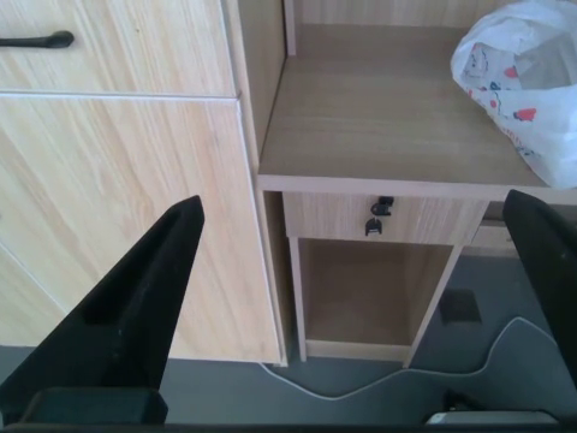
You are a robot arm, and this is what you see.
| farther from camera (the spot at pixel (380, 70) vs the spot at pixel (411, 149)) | the spot at pixel (380, 70) |
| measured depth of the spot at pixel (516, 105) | 46.7cm |
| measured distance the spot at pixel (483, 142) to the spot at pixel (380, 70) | 22.1cm |
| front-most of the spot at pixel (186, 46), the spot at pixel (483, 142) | the spot at pixel (186, 46) |
